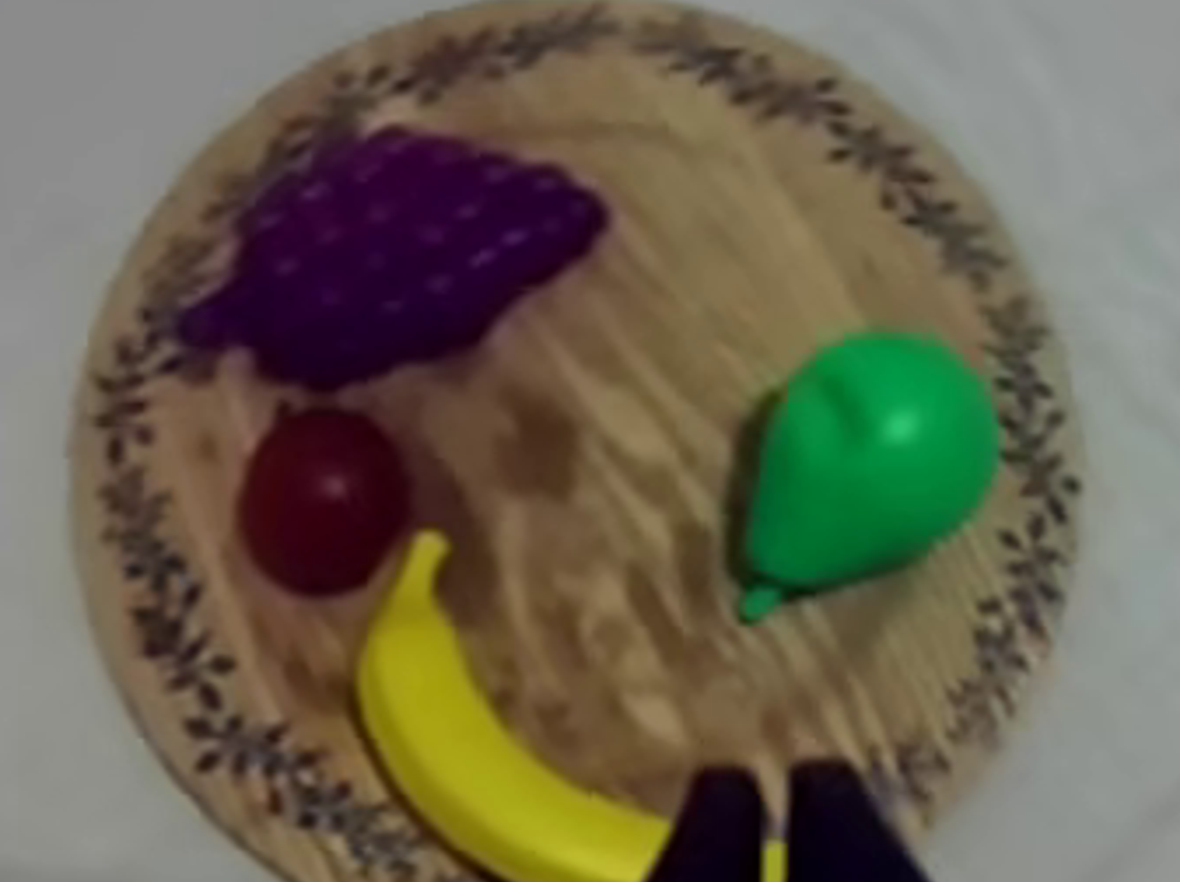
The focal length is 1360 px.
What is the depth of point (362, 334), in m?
0.389
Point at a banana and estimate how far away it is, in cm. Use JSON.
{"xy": [467, 761], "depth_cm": 35.9}
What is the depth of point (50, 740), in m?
0.378
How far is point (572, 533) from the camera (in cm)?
42.3
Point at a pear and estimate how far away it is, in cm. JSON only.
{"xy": [866, 463], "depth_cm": 38.5}
